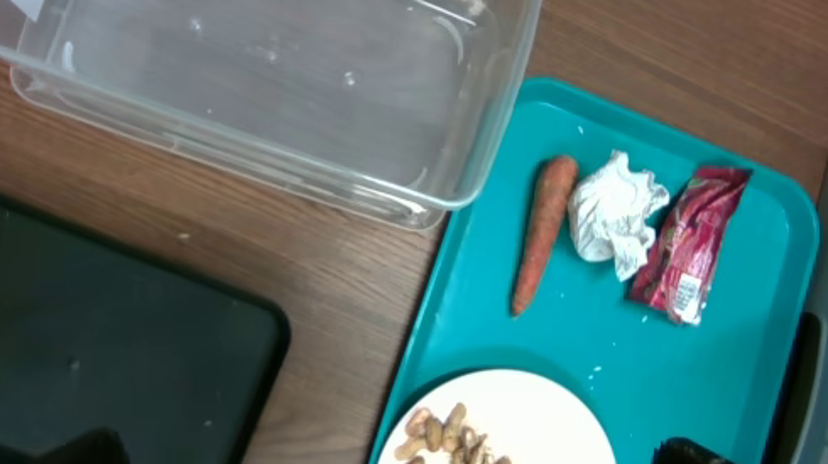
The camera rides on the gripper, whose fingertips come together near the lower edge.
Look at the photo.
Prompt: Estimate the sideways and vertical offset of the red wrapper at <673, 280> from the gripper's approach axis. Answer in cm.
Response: right 21.9; down 12.6

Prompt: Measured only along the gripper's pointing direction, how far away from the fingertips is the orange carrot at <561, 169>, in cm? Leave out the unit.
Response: 32.9

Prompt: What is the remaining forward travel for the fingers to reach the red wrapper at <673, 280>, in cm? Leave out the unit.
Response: 30.5

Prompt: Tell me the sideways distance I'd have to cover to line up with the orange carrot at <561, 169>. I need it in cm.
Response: right 12.7

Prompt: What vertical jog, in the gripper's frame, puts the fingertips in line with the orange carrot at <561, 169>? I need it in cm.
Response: down 4.4

